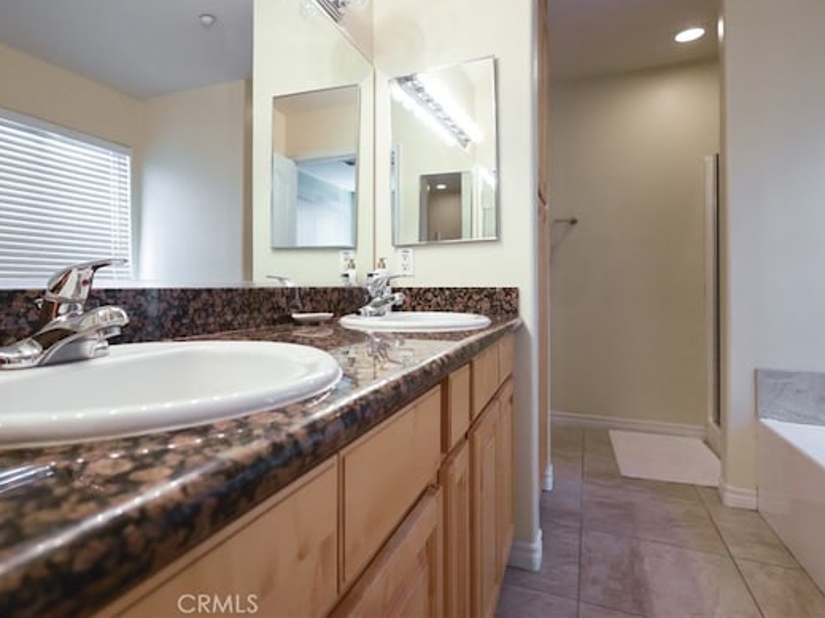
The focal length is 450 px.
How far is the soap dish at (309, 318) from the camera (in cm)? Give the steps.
Endpoints: (290, 316), (334, 317)
True size: about 12.6 cm
Size in pixels = sqrt((334 - 290)^2 + (317 - 316)^2) = 44 px
Depth = focal length * true size / size in pixels = 450 * 12.6 / 44 = 128.9 cm
